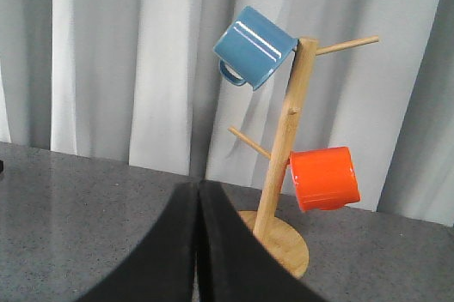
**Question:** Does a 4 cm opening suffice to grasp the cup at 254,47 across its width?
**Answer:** No

